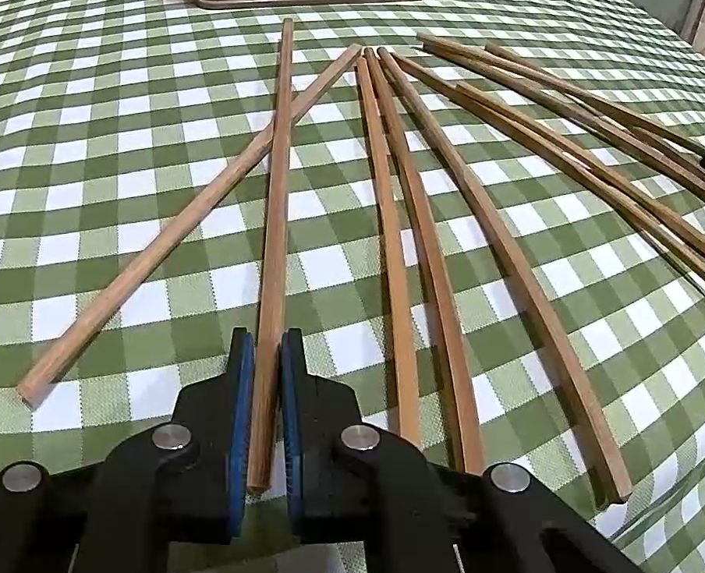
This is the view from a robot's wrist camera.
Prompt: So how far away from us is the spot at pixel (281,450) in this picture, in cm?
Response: 11.7cm

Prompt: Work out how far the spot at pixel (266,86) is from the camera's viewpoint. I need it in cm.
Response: 21.8cm

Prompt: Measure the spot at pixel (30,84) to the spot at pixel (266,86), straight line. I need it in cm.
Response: 13.0cm

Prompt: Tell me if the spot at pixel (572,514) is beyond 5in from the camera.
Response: No

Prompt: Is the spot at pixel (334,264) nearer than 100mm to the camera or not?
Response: No

